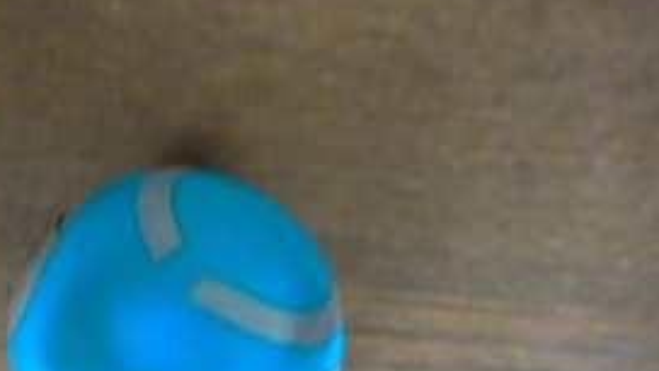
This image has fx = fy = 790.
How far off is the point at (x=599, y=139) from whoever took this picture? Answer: 0.183 m from the camera.
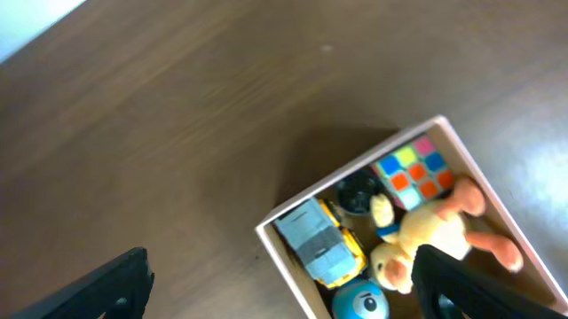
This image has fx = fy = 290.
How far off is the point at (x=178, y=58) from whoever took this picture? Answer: 0.372 m from the camera.
